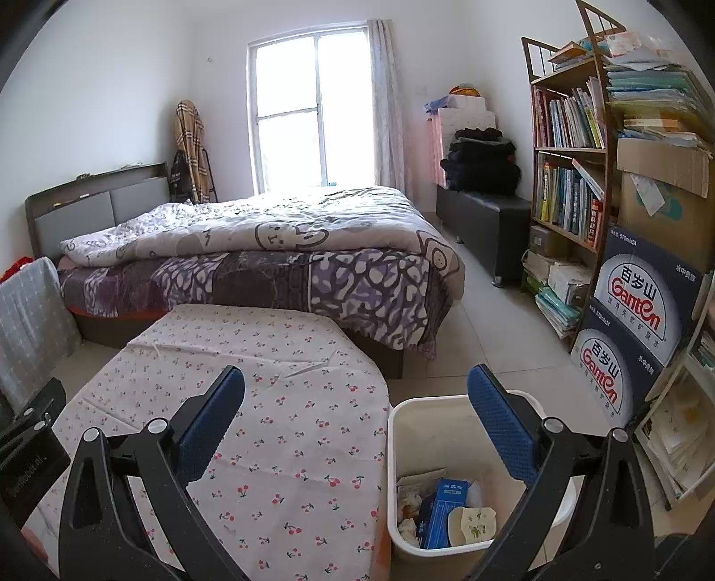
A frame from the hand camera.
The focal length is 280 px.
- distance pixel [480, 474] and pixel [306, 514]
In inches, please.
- Looks like 14.4 in.
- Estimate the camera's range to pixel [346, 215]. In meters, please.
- Its depth is about 0.768 m.
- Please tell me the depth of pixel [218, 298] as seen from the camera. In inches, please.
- Roughly 25.3 in from the viewpoint.
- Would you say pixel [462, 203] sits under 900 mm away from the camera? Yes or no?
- No.
